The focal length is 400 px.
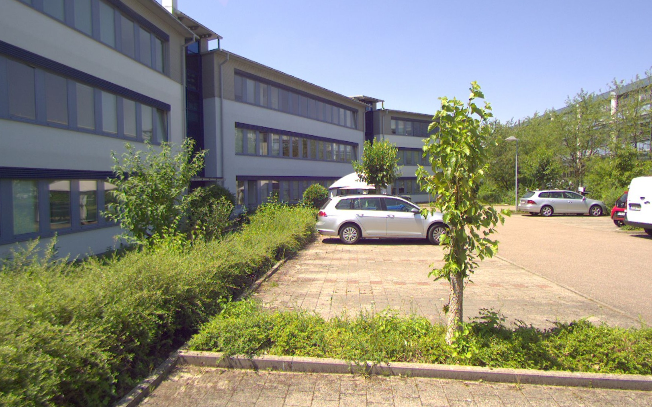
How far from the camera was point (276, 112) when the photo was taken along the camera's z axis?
28.1m

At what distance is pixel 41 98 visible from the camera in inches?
467

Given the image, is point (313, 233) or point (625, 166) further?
point (625, 166)

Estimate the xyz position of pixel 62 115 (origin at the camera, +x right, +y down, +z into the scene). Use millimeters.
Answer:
(-8625, -2755, 12793)

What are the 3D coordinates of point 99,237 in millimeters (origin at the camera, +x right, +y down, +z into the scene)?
(-8178, 1156, 14197)

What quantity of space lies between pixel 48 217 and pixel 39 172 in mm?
1682

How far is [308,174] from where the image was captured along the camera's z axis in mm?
31787

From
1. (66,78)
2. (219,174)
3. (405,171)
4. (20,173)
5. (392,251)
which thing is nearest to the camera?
(405,171)

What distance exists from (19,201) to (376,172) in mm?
11055

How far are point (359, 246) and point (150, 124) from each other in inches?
481

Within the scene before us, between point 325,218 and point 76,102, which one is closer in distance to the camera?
point 325,218

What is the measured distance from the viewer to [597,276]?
7109mm

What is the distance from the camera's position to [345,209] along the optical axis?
39.2ft

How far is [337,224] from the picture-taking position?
12.1m

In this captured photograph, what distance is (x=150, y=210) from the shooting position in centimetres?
742

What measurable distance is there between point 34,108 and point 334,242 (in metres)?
9.68

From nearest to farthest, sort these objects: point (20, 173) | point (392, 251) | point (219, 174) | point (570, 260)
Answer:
1. point (570, 260)
2. point (392, 251)
3. point (20, 173)
4. point (219, 174)

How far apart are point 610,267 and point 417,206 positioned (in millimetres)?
6481

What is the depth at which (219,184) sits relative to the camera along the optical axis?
1937 cm

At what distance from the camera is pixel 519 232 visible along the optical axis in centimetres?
1362

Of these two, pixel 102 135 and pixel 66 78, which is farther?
pixel 102 135

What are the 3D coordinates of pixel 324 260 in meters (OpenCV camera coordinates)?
(-0.03, 1.21, 8.82)

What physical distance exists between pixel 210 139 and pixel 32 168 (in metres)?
12.2
